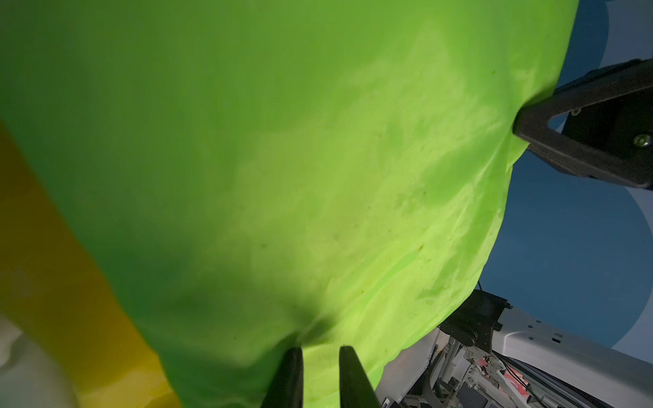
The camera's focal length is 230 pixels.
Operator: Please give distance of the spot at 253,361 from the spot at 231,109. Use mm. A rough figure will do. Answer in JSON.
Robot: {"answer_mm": 77}
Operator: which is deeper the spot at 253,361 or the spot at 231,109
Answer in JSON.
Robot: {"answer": "spot at 253,361"}
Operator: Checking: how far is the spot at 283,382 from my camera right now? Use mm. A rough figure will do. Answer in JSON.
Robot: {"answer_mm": 70}
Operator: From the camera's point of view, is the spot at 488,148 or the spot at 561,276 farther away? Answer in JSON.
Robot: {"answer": "spot at 561,276"}
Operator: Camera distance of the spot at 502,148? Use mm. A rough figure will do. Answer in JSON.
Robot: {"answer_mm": 120}
